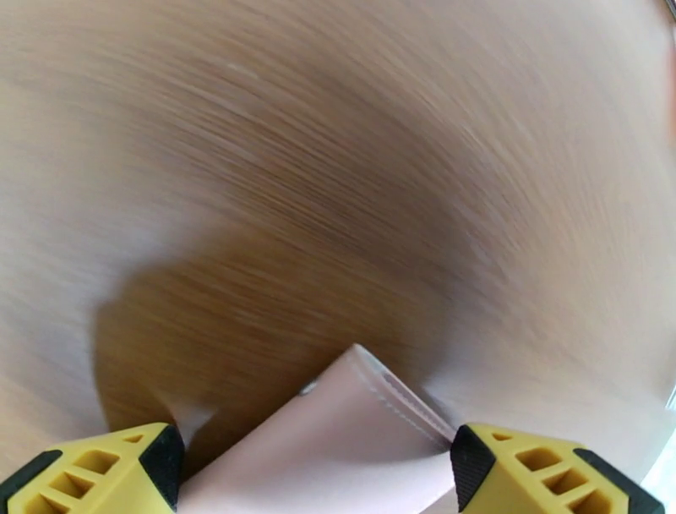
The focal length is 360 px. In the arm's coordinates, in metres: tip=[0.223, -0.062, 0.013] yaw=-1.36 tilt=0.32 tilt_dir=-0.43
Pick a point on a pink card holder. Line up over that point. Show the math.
Pink card holder: at (355, 445)
Going straight down, the gripper lands at: (330, 441)
Gap right in the picture ~ 0.004 m
Gap up in the picture ~ 0.007 m
Picture right, in the arm's axes = (cos(yaw), sin(yaw)) = (cos(-1.36), sin(-1.36)) = (0.209, -0.978)
Picture up, in the arm's axes = (-sin(yaw), cos(yaw)) = (0.978, 0.209)
Move = gap right * picture right + gap up * picture up = 0.004 * (0.209, -0.978) + 0.007 * (0.978, 0.209) = (0.008, -0.002) m
Goal = tip + move = (0.223, -0.062) + (0.008, -0.002) = (0.231, -0.064) m
Length of the move = sqrt(0.008**2 + (-0.002)**2) = 0.008 m
Already lined up (within 0.02 m)? 0.008 < 0.02, so yes
